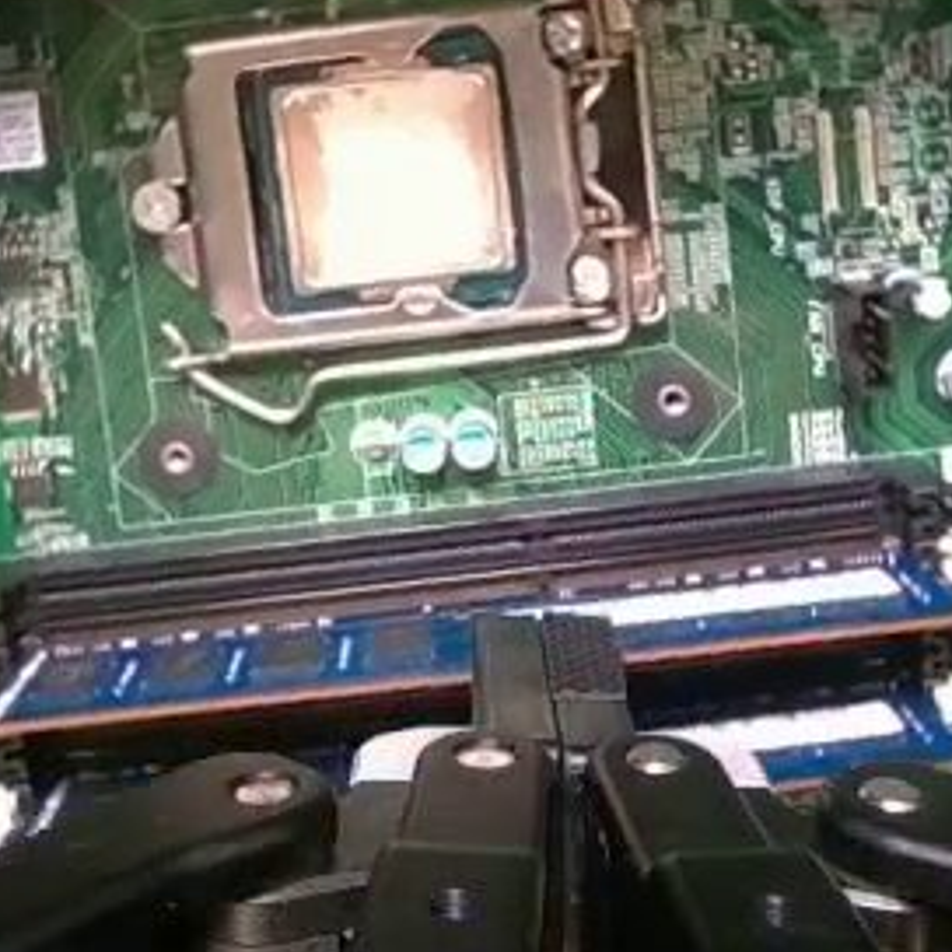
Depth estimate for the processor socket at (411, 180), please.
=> 19.9 centimeters
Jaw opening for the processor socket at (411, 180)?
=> 5.1 centimeters
